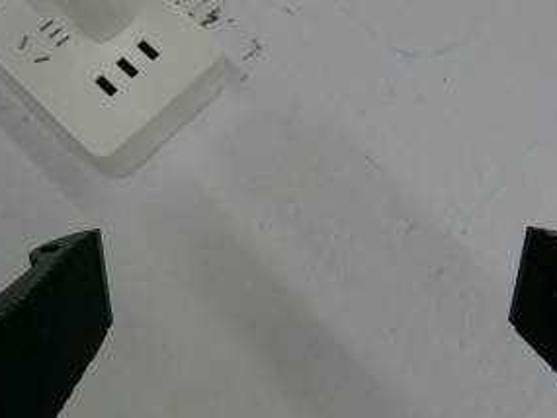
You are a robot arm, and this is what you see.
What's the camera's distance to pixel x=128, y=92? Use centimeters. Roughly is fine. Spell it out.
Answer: Twenty-one centimetres.
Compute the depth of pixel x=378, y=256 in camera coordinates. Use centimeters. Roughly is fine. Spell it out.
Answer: Twenty-three centimetres.
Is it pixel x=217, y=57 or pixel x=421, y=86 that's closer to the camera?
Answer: Pixel x=217, y=57.
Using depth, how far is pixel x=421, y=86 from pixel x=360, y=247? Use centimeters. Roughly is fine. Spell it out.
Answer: Ten centimetres.
